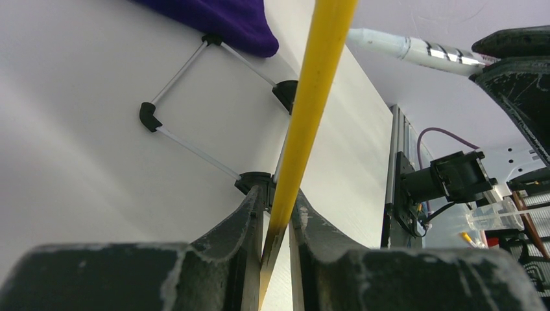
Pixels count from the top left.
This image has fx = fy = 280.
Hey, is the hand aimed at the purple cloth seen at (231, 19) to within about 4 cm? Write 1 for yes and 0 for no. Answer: 0
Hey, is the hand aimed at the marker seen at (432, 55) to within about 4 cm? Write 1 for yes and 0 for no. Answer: 0
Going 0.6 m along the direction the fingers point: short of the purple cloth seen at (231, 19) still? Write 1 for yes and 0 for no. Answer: 0
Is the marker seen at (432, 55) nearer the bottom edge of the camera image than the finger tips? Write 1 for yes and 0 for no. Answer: 0
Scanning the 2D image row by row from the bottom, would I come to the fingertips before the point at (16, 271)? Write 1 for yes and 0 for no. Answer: 0
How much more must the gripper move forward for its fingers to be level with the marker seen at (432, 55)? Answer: 2.7 cm
